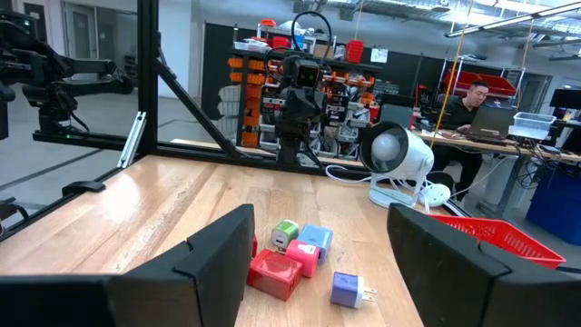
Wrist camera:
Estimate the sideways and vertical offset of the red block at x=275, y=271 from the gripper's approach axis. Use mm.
left 30mm and down 177mm
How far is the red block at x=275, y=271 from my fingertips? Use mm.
250mm
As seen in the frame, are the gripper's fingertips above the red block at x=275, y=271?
yes
